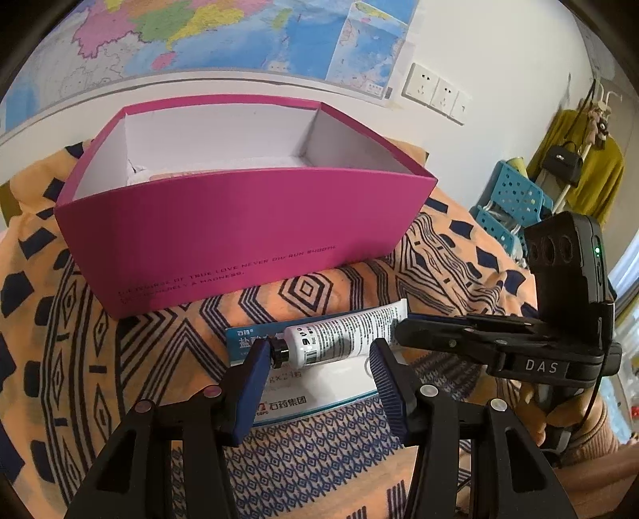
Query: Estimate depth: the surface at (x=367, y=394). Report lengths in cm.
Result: roughly 14.2 centimetres
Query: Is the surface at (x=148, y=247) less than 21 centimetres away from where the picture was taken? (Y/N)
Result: Y
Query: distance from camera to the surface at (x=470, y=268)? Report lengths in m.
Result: roughly 0.311 metres
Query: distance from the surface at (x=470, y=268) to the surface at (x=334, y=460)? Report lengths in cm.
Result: roughly 31.0 centimetres
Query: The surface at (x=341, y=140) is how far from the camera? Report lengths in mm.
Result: roughly 300 millimetres
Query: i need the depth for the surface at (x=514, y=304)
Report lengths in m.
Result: roughly 0.282 metres
